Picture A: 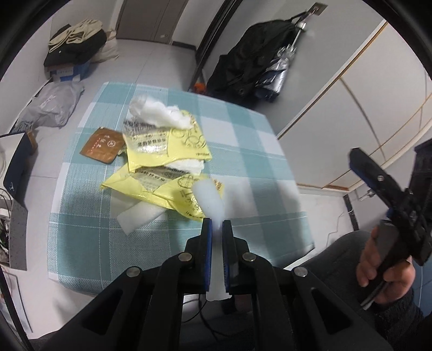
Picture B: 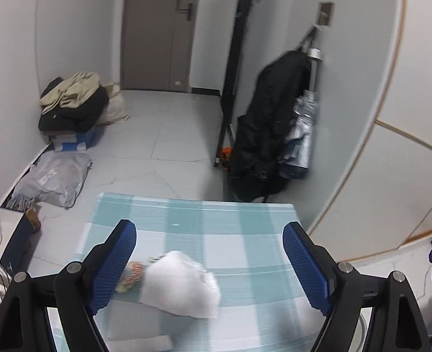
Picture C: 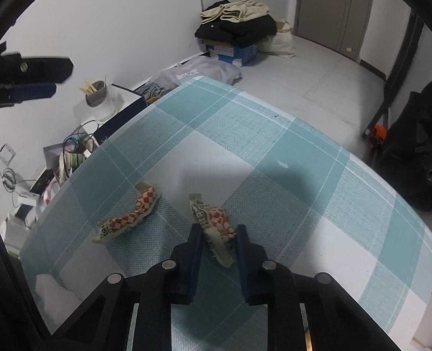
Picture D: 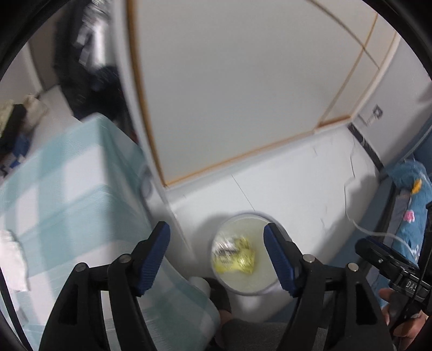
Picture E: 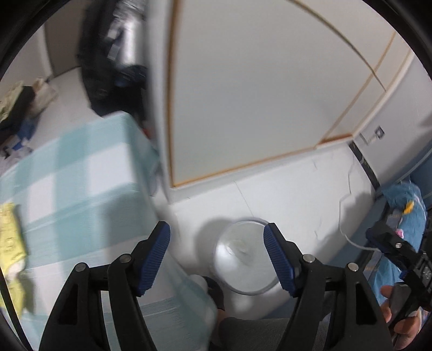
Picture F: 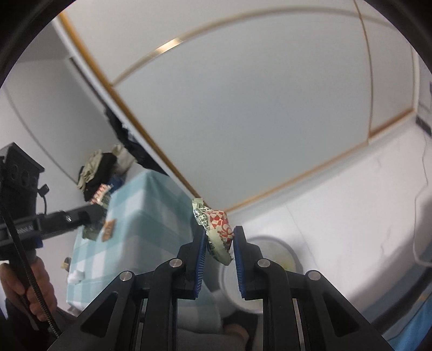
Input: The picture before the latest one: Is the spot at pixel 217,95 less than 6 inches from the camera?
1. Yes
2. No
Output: 2.
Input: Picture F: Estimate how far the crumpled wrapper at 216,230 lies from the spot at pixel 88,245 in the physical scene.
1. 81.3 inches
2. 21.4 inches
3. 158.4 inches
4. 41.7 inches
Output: 2.
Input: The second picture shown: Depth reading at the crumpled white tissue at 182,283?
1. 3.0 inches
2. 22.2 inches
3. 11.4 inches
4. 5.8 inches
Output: 3.
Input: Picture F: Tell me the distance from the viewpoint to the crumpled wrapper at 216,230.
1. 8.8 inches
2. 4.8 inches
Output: 2.
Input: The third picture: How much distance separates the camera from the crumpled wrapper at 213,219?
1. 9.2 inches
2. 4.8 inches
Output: 2.
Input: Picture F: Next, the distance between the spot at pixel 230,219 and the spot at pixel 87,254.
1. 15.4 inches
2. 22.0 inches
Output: 2.
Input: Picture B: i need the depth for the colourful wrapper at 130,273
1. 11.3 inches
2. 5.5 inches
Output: 1.
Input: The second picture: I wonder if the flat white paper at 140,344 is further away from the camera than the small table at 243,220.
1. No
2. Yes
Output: 1.
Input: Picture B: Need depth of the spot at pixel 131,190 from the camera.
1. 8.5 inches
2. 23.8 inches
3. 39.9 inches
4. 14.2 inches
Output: 3.
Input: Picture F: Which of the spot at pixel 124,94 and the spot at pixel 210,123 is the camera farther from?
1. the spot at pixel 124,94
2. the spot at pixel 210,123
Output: 2.
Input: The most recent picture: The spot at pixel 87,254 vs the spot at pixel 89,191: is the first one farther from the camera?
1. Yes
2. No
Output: 2.
